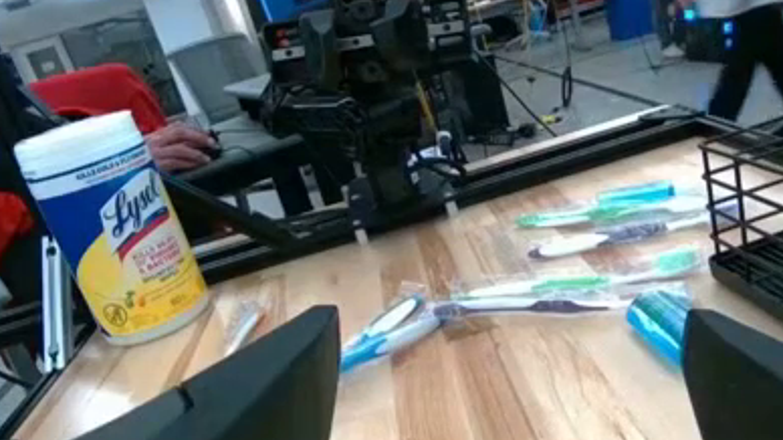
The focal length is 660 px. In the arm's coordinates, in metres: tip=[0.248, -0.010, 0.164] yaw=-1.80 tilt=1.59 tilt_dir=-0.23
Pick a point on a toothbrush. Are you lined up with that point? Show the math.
Toothbrush: pixel (677, 261)
Spot straight below the gripper: below the image
Error right in the image ≈ 0.119 m
Error up in the image ≈ 0.369 m
Image right, in the arm's axes = (cos(yaw), sin(yaw)) = (cos(-1.80), sin(-1.80)) = (-0.227, -0.974)
Image up, in the arm's axes = (-sin(yaw), cos(yaw)) = (0.974, -0.227)
Move = error right × image right + error up × image up = 0.119 × (-0.227, -0.974) + 0.369 × (0.974, -0.227) = (0.332, -0.200) m
Target = tip + move = (0.248, -0.010) + (0.332, -0.200) = (0.580, -0.210) m
Length of the move = √(0.332² + (-0.200)²) = 0.388 m
Lined up (within 0.02 m)? 0.388 ≥ 0.02, so no
